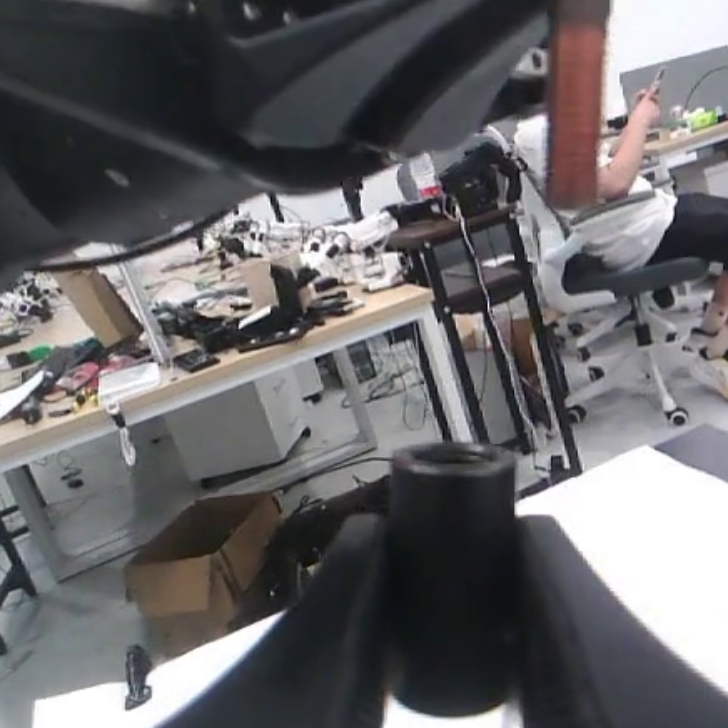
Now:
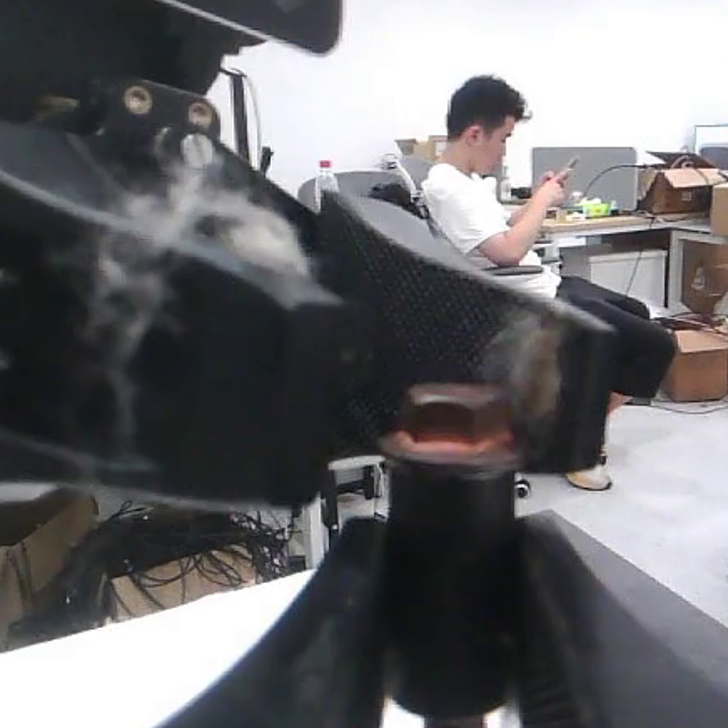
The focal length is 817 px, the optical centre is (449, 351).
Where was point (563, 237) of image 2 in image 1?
[671, 157]
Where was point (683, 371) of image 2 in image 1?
out of view
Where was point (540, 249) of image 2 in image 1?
[648, 174]
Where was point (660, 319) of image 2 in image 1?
out of view
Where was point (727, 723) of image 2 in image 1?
on the gripper
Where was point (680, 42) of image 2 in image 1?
out of view
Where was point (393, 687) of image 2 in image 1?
on the gripper
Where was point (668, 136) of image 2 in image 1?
out of view
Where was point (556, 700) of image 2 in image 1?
on the gripper
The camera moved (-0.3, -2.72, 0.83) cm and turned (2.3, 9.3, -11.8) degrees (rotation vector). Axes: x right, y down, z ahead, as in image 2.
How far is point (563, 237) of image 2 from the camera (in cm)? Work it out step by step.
Same point in image 1: (671, 157)
Lens distortion: small
Corrected for the turn = (671, 157) rotated by (-2.3, -9.3, 11.8) degrees = (563, 231)
Disparity in y = 231 - 237 = -6 px, too small to triangulate
Estimated depth: about 345.6 cm
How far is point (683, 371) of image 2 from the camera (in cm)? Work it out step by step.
Same point in image 1: out of view, so can't triangulate
Estimated depth: about 319.9 cm
